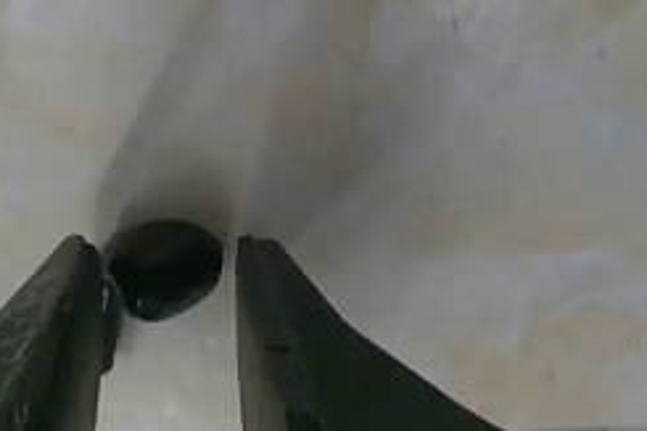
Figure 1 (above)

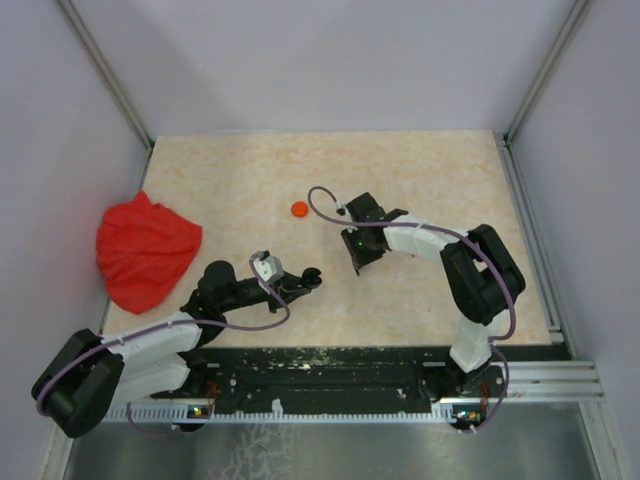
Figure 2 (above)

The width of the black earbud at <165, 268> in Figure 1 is 0.7 inches.
